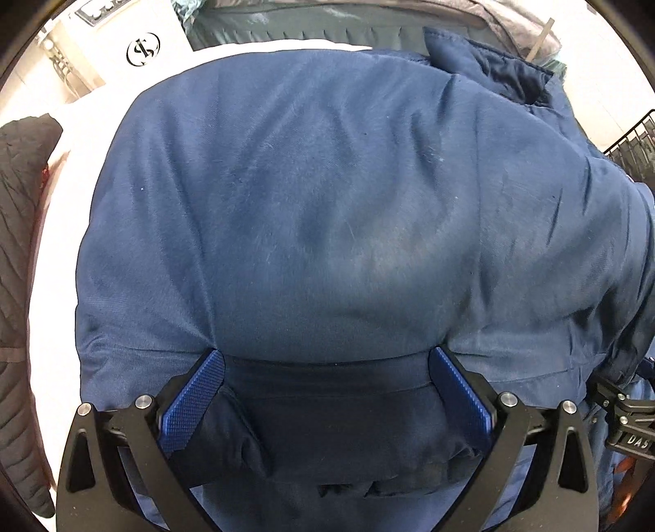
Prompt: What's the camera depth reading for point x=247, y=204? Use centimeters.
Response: 11.1 centimeters.

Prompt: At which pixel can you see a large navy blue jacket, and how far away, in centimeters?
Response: x=328, y=213, 10.7 centimeters

